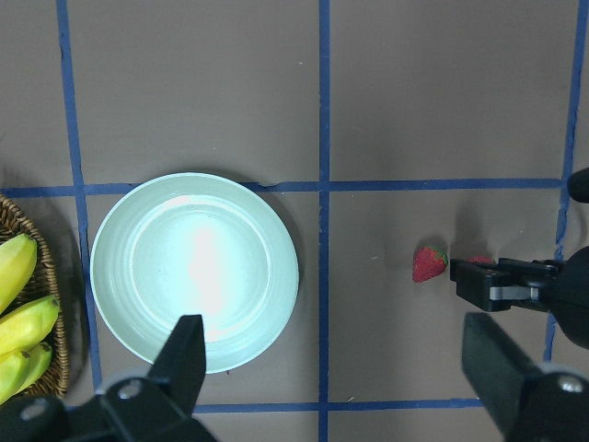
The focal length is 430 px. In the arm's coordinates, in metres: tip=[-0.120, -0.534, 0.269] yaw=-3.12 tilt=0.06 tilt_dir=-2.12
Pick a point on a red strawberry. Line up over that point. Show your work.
Red strawberry: at (430, 261)
Going straight down, the gripper lands at: (310, 216)
Error right in the picture ≈ 0.116 m
Error up in the picture ≈ -0.046 m
Picture right, in the arm's axes = (cos(yaw), sin(yaw)) = (cos(-3.12), sin(-3.12)) = (-1.000, -0.022)
Picture up, in the arm's axes = (-sin(yaw), cos(yaw)) = (0.022, -1.000)
Move = error right · picture right + error up · picture up = 0.116 · (-1.000, -0.022) + (-0.046) · (0.022, -1.000) = (-0.117, 0.043) m
New position = tip + move = (-0.120, -0.534) + (-0.117, 0.043) = (-0.237, -0.491) m
Distance to move = √((-0.117)² + 0.043²) = 0.125 m
Already lined up (within 0.02 m)? 0.125 ≥ 0.02, so no
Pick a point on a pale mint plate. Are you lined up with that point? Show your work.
Pale mint plate: at (190, 244)
Going straight down, the gripper lands at: (310, 216)
Error right in the picture ≈ -0.119 m
Error up in the picture ≈ -0.024 m
Picture right, in the arm's axes = (cos(yaw), sin(yaw)) = (cos(-3.12), sin(-3.12)) = (-1.000, -0.022)
Picture up, in the arm's axes = (-sin(yaw), cos(yaw)) = (0.022, -1.000)
Move = error right · picture right + error up · picture up = -0.119 · (-1.000, -0.022) + (-0.024) · (0.022, -1.000) = (0.118, 0.027) m
New position = tip + move = (-0.120, -0.534) + (0.118, 0.027) = (-0.002, -0.507) m
Distance to move = √(0.118² + 0.027²) = 0.121 m
Lined up (within 0.02 m)? 0.121 ≥ 0.02, so no
